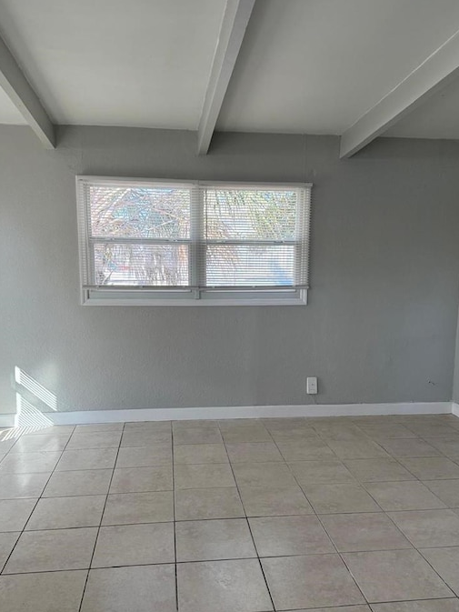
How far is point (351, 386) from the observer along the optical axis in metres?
4.03

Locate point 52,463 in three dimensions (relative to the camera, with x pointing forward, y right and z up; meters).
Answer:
(3.02, -1.16, -1.03)

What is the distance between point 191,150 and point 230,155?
311 mm

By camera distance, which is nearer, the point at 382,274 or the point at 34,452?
the point at 34,452

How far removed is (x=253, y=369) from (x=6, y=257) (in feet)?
6.99

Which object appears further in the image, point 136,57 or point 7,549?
point 136,57

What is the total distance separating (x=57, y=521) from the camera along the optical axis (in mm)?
2312

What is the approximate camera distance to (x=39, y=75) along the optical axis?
2.78 m

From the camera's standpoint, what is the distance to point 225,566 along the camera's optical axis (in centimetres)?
195

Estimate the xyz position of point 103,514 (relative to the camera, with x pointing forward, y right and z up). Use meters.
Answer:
(2.38, -0.66, -1.08)

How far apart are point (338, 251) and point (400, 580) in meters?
2.61

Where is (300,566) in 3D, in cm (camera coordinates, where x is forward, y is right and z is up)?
(196, 31, -113)

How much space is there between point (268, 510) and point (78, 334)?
211 centimetres

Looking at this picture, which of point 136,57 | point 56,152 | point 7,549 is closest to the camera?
point 7,549

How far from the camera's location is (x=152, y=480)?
109 inches

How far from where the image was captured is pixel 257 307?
3.90 metres

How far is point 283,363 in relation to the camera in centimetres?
395

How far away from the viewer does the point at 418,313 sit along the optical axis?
4.03 metres

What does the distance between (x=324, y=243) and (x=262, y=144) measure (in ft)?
3.09

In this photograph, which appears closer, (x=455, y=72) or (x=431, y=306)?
(x=455, y=72)

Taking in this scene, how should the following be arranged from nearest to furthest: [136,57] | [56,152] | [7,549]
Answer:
[7,549] < [136,57] < [56,152]

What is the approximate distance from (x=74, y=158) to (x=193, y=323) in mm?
1554

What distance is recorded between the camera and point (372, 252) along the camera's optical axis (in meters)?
3.95
